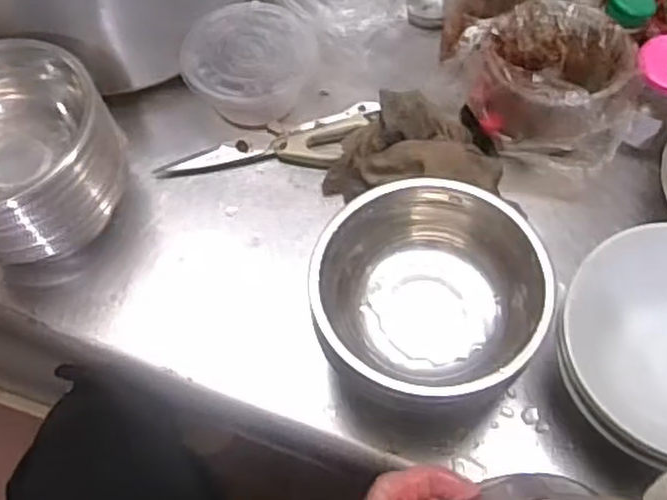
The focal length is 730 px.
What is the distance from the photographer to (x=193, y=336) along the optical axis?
553mm

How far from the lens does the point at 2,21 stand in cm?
62.8

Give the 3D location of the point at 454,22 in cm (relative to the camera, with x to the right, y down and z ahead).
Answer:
(10.3, -19.4, 62.1)

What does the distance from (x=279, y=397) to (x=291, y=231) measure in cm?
13.4

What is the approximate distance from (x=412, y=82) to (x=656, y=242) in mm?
288

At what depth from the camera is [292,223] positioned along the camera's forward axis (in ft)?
1.939

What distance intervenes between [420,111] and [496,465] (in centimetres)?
28.5

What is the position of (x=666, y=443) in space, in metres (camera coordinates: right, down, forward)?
(0.221, 0.128, 0.483)

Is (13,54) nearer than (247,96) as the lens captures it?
Yes

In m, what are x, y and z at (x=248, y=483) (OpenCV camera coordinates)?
(-0.063, 0.173, 0.542)

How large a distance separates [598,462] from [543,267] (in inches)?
5.43

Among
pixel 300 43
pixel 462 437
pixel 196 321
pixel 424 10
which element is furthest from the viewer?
pixel 424 10

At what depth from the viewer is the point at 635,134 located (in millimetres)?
608

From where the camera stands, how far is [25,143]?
1.903ft

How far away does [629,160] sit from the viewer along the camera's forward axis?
61.3 centimetres

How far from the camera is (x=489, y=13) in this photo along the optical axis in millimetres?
604

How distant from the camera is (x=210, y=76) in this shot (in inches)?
23.61

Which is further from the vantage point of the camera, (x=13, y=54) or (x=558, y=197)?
(x=558, y=197)

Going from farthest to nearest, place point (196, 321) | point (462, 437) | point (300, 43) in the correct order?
1. point (300, 43)
2. point (196, 321)
3. point (462, 437)

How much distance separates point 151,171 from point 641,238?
391mm

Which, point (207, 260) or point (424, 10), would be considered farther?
point (424, 10)

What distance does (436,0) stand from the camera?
69.7 cm

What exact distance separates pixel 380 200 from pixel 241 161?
177 mm
